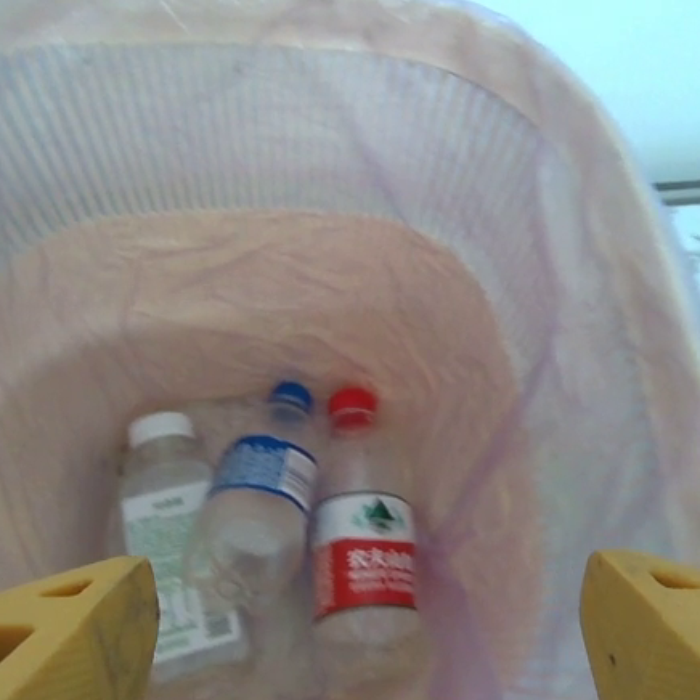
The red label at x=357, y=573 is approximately 0.03 metres in width.
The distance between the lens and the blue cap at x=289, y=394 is 0.43 metres.
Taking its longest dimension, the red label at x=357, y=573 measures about 0.05 metres.
